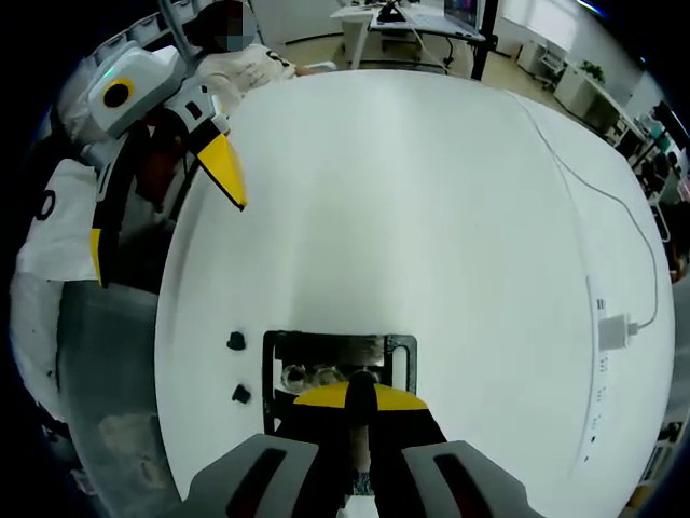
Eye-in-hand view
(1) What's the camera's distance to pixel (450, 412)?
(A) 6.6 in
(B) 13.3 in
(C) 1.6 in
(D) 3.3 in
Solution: (A) 6.6 in
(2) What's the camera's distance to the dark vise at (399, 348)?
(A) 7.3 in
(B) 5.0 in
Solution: (A) 7.3 in
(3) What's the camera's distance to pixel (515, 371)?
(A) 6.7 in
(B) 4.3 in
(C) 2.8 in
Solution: (A) 6.7 in
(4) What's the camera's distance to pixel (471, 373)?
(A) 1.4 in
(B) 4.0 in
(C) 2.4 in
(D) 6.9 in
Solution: (D) 6.9 in
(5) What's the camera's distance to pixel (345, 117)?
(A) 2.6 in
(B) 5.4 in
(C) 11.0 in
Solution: (C) 11.0 in
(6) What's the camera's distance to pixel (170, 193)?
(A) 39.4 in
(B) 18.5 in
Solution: (A) 39.4 in
